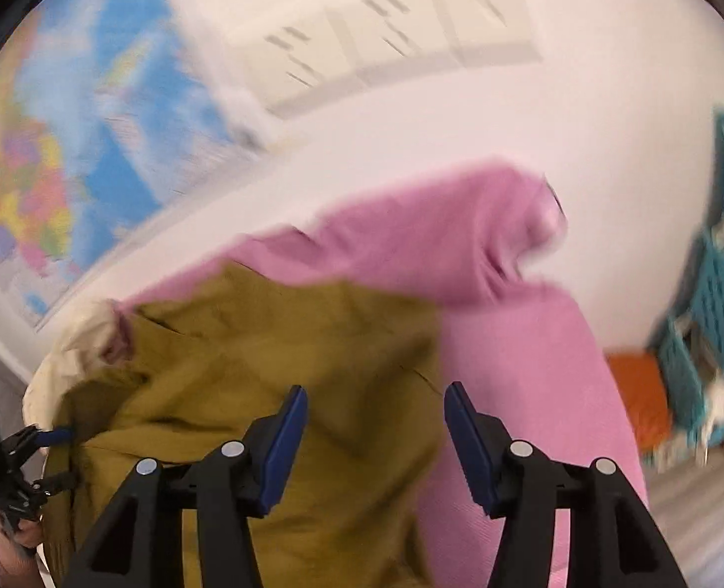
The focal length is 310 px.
Find the pink bed cover. Give the pixel, then the depth in cm.
(521, 379), 18.6 cm

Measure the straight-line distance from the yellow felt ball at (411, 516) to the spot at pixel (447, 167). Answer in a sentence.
No yellow felt ball in view, so I can't say.

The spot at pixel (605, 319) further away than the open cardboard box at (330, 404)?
I can't see the open cardboard box here.

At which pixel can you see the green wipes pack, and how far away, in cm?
No green wipes pack in view, so I can't say.

Let me know the depth of the spot at pixel (573, 437). Answer in a sentence.
It's about 14.2 cm away.

